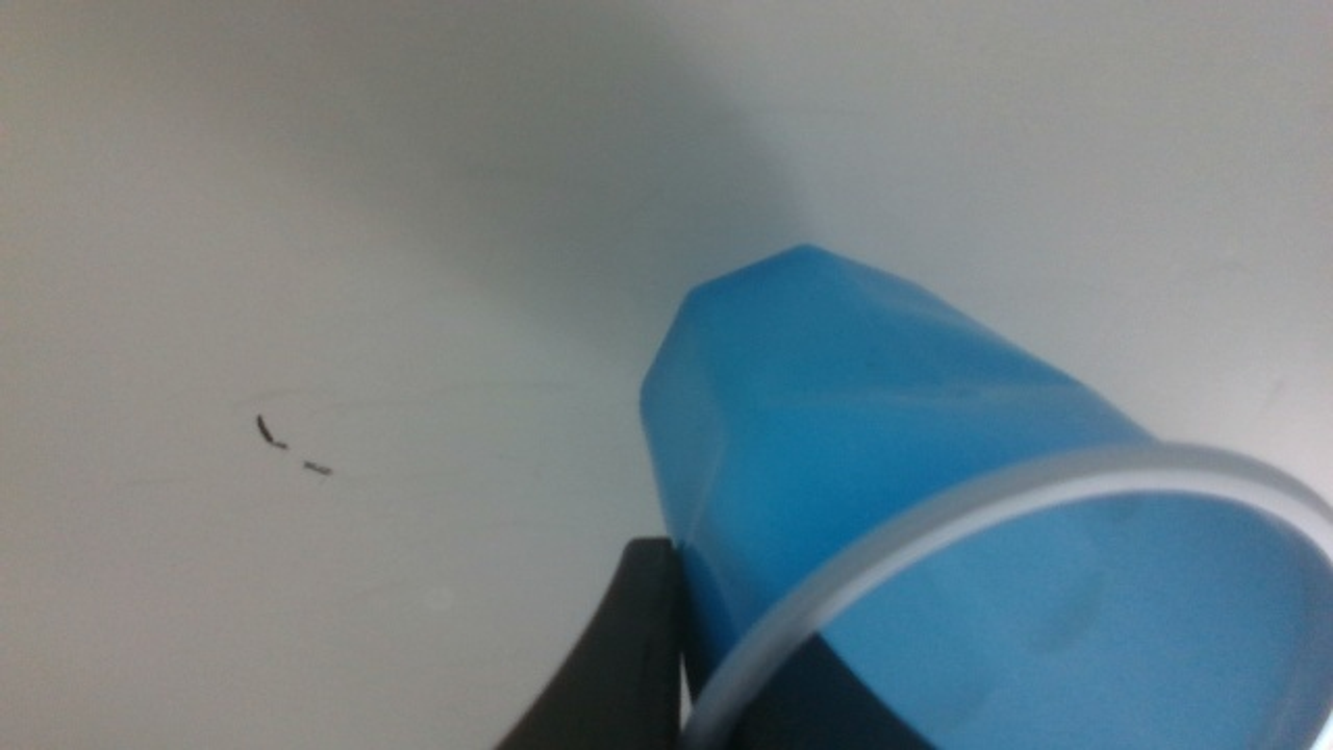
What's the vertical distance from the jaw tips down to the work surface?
5.6 centimetres.
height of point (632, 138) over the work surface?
0.0 centimetres.
